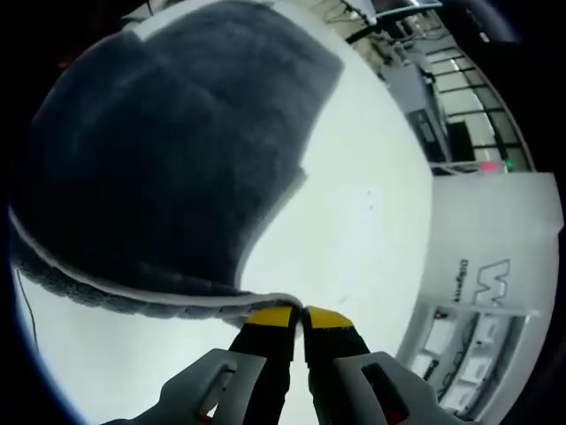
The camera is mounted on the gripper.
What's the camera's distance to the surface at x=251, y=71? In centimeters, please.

20.0 cm

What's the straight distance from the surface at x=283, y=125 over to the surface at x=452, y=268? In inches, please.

99.0 in

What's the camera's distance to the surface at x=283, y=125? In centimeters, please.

23.6 cm

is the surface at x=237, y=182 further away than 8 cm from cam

yep

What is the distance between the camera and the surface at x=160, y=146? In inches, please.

5.6 in

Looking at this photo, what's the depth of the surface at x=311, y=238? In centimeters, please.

27.0 cm

